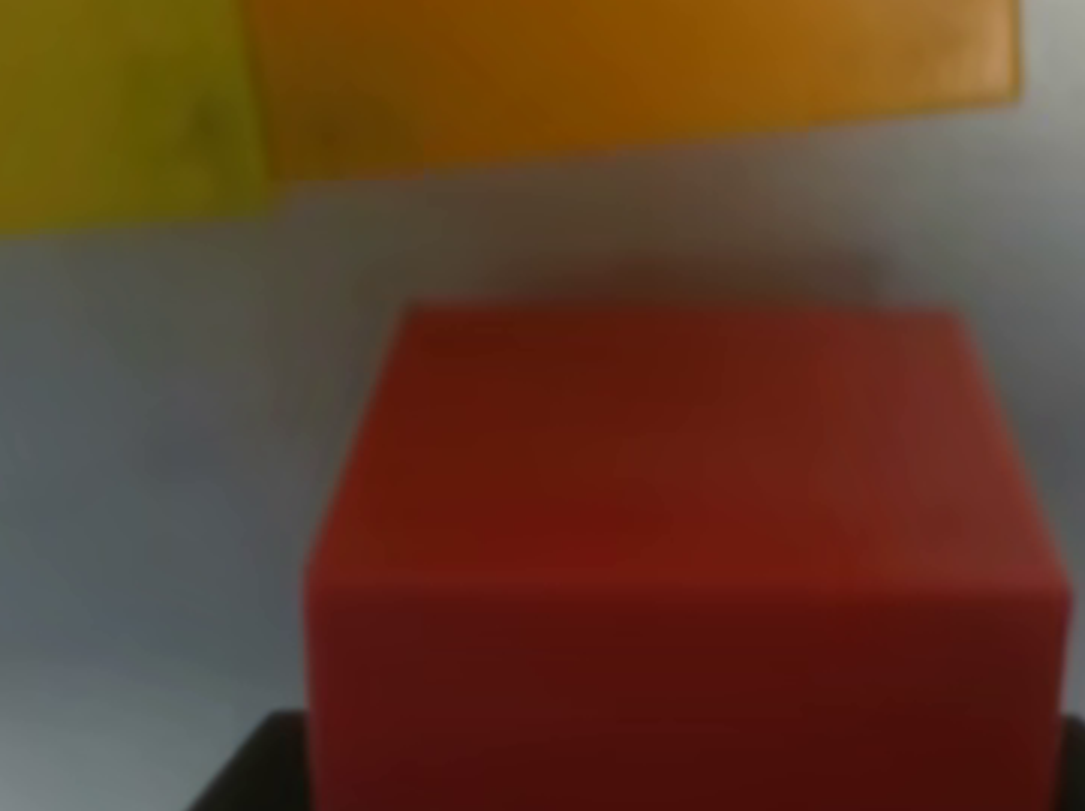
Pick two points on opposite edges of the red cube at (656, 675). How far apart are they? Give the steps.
True span ≈ 4.0 cm
Endpoints: (311, 675), (1059, 675)
Apparent span = 1059 - 311 = 748 px
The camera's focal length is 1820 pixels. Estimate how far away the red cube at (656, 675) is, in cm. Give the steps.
Distance from the camera = focal length × true span / apparent span = 1820 × 4.0 / 748 = 9.7 cm
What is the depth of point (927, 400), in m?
0.119
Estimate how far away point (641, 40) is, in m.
0.105
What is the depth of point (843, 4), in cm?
10.3
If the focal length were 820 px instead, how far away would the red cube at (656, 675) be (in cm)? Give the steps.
Distance from the camera = focal length × true span / apparent span = 820 × 4.0 / 748 = 4.4 cm
